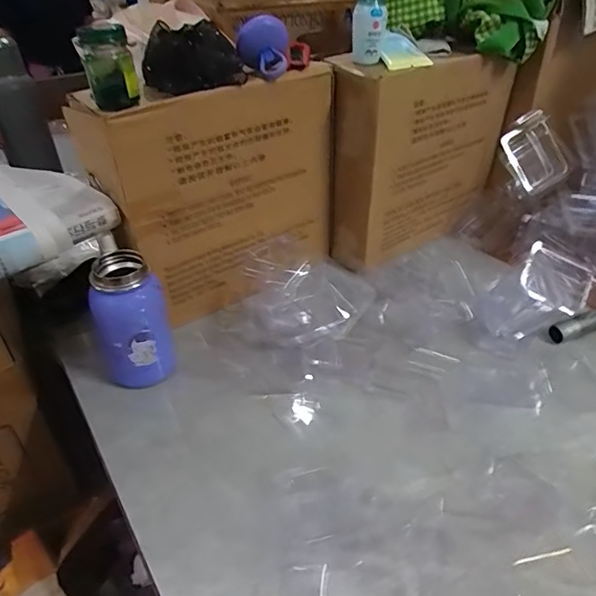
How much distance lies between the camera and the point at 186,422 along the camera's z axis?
500 mm

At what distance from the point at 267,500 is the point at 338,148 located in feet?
1.386

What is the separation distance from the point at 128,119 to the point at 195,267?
0.634 ft

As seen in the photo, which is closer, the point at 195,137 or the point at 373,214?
the point at 195,137

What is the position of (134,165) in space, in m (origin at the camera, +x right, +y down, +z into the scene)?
(-0.173, -0.140, 0.508)

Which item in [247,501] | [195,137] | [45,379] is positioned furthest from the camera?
[45,379]

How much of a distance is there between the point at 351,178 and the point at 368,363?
0.810 ft

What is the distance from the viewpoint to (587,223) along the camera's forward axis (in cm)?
67.7

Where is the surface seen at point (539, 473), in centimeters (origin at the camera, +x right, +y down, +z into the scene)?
(22.4, 16.3, 44.6)

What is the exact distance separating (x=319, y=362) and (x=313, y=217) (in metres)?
0.222

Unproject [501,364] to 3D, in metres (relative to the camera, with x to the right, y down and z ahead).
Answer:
(0.235, 0.077, 0.555)

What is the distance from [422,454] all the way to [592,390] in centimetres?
22.4

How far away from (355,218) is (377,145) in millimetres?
112

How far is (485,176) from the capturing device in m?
0.776

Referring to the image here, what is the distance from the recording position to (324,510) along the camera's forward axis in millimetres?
421

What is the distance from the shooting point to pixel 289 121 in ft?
1.876

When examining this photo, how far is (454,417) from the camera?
0.493 m

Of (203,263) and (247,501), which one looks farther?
(203,263)

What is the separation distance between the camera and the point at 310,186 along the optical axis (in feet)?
2.094

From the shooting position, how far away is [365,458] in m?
0.462

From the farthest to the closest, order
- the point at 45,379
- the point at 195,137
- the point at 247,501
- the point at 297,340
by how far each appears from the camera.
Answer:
the point at 45,379 > the point at 297,340 > the point at 195,137 > the point at 247,501

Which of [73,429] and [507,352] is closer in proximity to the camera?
[507,352]

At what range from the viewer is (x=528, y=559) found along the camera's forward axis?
0.388 m
